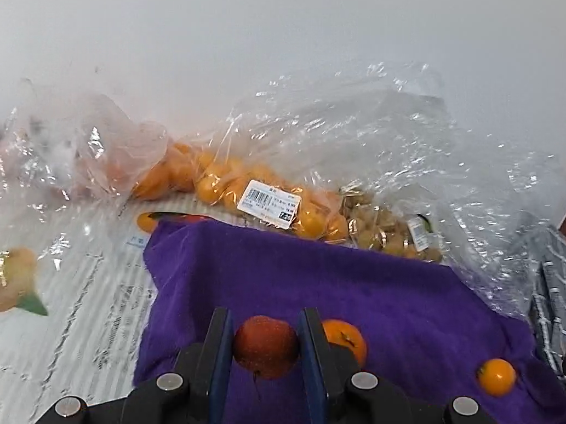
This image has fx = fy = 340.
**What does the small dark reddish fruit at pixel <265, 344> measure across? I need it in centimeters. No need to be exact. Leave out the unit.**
2

